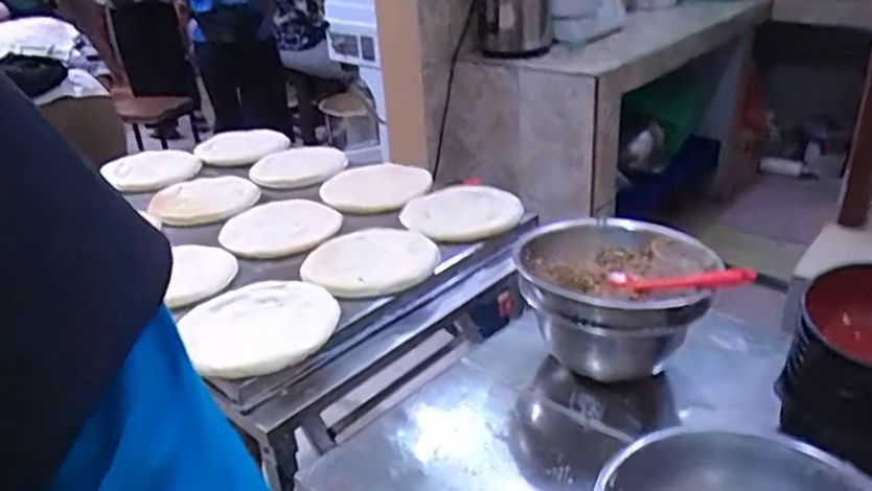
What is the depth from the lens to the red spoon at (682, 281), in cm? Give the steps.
Edges: (606, 282), (757, 277)
Actual size parallel to the image plane ≈ 17.5 cm
Size in pixels = √((757 - 606)² + (282 - 277)²) = 151 px
Focal length ≈ 680 px
Distance = focal length × actual size / size in pixels = 680 × 17.5 / 151 = 78.8 cm
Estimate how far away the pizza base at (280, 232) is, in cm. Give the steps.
Edges: (217, 239), (343, 218)
Actual size parallel to the image plane ≈ 21.1 cm
Size in pixels = √((343 - 217)² + (239 - 218)²) = 128 px
Distance = focal length × actual size / size in pixels = 680 × 21.1 / 128 = 112.1 cm
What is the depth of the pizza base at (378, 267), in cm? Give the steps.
Edges: (299, 271), (440, 254)
Actual size parallel to the image plane ≈ 21.0 cm
Size in pixels = √((440 - 299)² + (271 - 254)²) = 142 px
Distance = focal length × actual size / size in pixels = 680 × 21.0 / 142 = 100.6 cm
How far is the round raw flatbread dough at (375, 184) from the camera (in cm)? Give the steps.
Edges: (320, 197), (432, 180)
Actual size parallel to the image plane ≈ 21.2 cm
Size in pixels = √((432 - 320)² + (197 - 180)²) = 113 px
Distance = focal length × actual size / size in pixels = 680 × 21.2 / 113 = 127.6 cm
